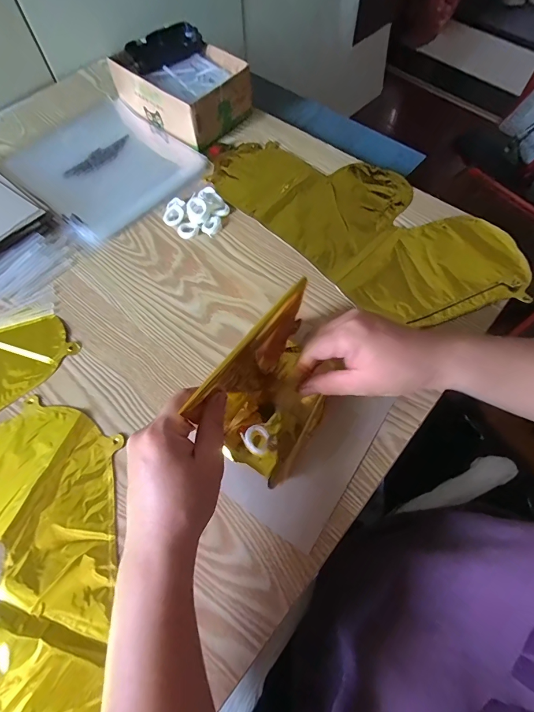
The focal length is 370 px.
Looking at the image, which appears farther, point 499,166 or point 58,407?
point 499,166

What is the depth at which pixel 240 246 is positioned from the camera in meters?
0.479

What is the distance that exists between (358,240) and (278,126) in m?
0.259

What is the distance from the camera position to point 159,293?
448mm

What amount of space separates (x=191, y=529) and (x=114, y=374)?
219 millimetres

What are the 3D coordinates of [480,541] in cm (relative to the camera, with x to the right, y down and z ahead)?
(16.8, 14.6, 28.9)

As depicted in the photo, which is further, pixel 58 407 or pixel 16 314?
pixel 16 314

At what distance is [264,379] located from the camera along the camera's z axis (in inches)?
12.98

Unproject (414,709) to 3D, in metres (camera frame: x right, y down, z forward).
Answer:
(0.085, 0.203, 0.212)

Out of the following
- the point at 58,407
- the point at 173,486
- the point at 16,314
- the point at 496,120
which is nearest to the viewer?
the point at 173,486

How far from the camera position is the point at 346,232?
46.5cm

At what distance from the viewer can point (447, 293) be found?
0.435 meters

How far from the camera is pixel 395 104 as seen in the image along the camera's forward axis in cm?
211.3

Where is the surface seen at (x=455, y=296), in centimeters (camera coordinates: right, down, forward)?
(22.2, -7.1, 43.4)

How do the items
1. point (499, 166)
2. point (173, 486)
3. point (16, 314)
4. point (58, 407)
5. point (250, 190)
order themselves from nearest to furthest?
point (173, 486) → point (58, 407) → point (16, 314) → point (250, 190) → point (499, 166)

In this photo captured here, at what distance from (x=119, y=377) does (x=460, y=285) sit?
16.09 inches

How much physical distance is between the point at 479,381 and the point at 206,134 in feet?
1.645

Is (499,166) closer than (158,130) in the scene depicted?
No

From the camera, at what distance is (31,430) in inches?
14.75

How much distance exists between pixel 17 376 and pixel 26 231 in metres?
0.201

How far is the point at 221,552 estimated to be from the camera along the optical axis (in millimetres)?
323

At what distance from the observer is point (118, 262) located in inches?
18.64

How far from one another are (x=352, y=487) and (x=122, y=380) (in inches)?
10.28
